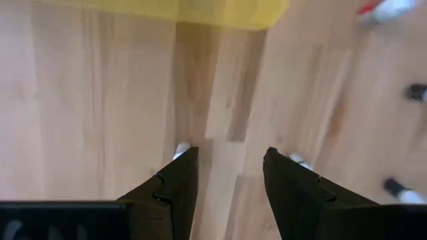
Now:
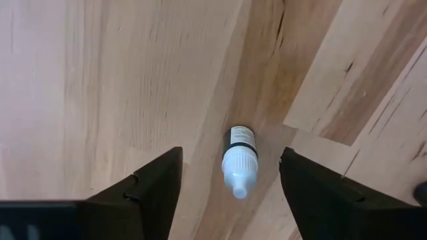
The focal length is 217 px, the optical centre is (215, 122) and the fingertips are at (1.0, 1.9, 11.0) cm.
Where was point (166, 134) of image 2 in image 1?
[144, 155]
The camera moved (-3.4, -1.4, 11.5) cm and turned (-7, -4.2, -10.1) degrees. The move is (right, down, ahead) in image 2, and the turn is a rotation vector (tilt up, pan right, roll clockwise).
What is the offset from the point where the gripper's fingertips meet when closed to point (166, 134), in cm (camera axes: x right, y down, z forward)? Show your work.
Match in image 1: (144, 155)
Lens distortion: small
With the camera's turn undone = (144, 155) rotated by (7, 4.2, 10.1) degrees = (159, 117)
Disparity in y = 117 - 134 = -17 px
Pixels from centre = 117 - 122 = -5 px
Depth = (focal length * move down - pixels from centre * move ahead) / disparity = (217 * (-1.4) - (-5) * 11.5) / (-17) = (-303.8 - (-57.5)) / (-17) = -246.3 / (-17) = 14.5 cm
Right of the camera = (x - centre x) * depth / focal length = (166 - 215) * 14.5 / 217 = -3.3 cm
Down from the camera = (y - centre y) * depth / focal length = (134 - 122) * 14.5 / 217 = 0.8 cm
Offset = (right, down, depth) - fingertips = (-3.3, 0.8, 14.5) - (1.0, 1.9, 11.0) = (-4.3, -1.1, 3.5) cm
Between the fingers? no
